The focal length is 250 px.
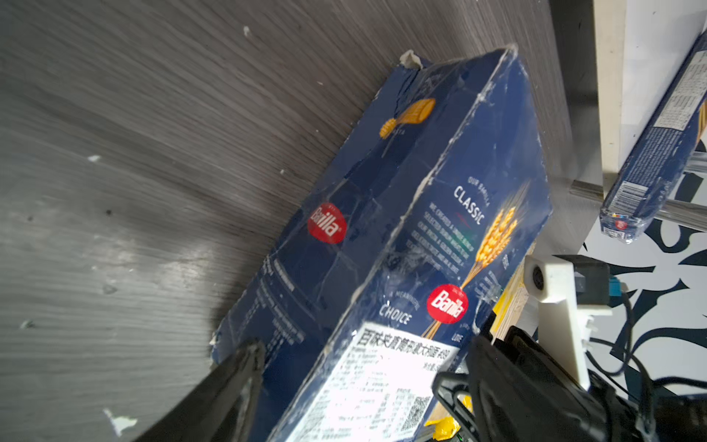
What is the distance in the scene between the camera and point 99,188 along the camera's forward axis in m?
0.092

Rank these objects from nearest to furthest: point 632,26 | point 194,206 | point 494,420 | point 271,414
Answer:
point 494,420
point 271,414
point 194,206
point 632,26

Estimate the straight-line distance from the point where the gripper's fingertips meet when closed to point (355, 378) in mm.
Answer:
19

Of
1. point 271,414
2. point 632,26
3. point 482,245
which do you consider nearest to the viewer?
point 271,414

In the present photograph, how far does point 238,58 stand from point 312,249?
83 millimetres

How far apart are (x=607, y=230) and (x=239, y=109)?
0.440 meters

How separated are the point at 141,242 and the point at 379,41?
148 mm

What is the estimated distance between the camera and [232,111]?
108 mm

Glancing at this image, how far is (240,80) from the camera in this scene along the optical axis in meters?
0.106

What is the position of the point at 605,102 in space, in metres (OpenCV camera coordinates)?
(0.219, -0.092, 0.221)

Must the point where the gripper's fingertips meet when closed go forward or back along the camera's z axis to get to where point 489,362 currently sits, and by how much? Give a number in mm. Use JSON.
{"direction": "back", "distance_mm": 17}

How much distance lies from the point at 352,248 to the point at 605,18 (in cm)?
22.2

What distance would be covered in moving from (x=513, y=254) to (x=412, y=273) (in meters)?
0.092

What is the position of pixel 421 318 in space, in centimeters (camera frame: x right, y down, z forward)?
(3.0, 4.9, 12.1)

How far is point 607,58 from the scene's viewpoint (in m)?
0.185

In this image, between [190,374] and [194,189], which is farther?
[190,374]

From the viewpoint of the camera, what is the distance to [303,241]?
12.2cm

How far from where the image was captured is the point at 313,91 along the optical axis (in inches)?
4.94

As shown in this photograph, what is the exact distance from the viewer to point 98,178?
0.298 feet

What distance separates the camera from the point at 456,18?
163 millimetres

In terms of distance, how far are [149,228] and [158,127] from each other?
4.0cm

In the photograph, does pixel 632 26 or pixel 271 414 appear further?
pixel 632 26

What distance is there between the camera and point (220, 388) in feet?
0.245

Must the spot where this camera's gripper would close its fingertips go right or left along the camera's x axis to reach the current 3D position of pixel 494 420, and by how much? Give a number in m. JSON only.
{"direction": "right", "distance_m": 0.038}

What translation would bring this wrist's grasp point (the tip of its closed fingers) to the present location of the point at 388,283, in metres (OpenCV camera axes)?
(0.011, -0.024, 0.005)

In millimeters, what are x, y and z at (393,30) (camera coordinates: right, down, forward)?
(18, -96, 140)

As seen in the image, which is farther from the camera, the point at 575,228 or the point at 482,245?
the point at 575,228
